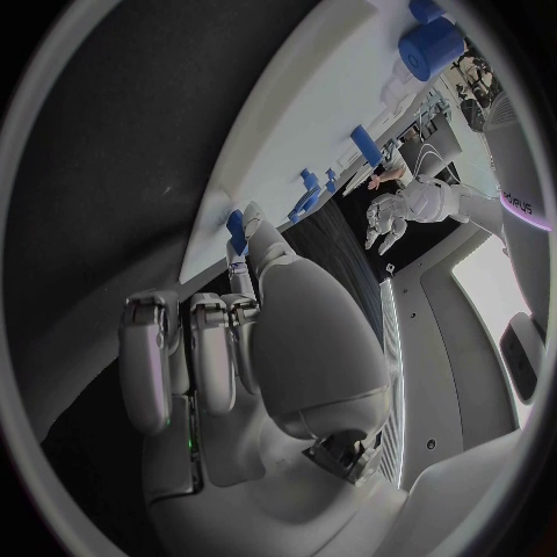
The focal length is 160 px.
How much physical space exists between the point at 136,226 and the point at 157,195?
0.063 feet

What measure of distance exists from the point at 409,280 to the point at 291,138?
3150mm

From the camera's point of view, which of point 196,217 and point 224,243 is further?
point 224,243

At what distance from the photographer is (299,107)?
0.184ft

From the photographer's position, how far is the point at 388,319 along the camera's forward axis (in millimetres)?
2034

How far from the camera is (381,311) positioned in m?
2.254

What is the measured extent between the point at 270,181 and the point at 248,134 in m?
0.041

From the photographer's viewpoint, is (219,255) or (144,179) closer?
(144,179)

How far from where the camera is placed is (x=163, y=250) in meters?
0.101

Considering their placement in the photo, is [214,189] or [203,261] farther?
[203,261]

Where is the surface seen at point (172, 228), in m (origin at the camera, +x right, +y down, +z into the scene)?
(-0.070, -0.028, 0.093)

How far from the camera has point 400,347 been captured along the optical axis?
1.498m

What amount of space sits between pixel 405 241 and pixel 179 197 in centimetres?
342.3

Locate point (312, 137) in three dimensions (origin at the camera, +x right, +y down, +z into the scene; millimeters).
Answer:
(27, -78, 89)

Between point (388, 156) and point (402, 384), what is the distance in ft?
6.173

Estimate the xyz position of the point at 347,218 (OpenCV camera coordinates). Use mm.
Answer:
(1379, -899, 2666)

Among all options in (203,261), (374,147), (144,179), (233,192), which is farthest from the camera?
(203,261)

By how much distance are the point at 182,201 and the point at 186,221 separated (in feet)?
0.063

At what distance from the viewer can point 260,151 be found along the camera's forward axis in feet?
0.223

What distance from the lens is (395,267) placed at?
254.4cm

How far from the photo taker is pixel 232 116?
6.1 cm

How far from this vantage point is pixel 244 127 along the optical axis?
0.205 feet

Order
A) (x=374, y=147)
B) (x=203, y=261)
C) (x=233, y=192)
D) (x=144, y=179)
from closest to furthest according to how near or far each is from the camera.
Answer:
(x=144, y=179) → (x=233, y=192) → (x=374, y=147) → (x=203, y=261)
